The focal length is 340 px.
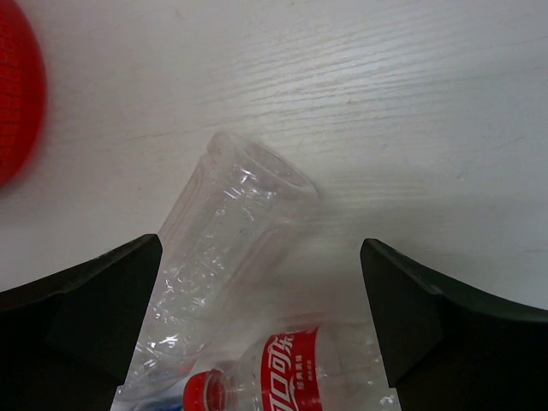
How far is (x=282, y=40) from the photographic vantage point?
0.201 m

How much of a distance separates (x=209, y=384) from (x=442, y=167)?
7.53 inches

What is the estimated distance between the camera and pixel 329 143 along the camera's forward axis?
0.201m

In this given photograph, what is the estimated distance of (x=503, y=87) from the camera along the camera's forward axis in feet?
0.564

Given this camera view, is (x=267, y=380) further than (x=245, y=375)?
No

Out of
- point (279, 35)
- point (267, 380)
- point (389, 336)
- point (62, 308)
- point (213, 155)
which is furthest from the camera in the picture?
point (213, 155)

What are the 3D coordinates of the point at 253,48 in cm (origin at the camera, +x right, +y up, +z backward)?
(-1.3, 10.1, -20.7)

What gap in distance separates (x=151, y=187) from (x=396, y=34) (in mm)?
186

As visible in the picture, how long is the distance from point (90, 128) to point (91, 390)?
8.30 inches

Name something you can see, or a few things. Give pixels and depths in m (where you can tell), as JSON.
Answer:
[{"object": "red-labelled bottle", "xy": [295, 376], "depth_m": 0.169}, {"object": "clear bottle", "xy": [229, 248]}]

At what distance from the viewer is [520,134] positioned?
0.566 ft

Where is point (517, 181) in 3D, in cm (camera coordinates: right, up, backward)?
(12.9, 1.5, -17.6)

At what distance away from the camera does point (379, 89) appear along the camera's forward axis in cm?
18.9

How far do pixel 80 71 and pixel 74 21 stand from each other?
0.034 m

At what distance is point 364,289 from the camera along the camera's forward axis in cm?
20.7

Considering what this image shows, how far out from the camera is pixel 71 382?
8.7cm

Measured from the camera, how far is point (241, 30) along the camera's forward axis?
0.208 meters
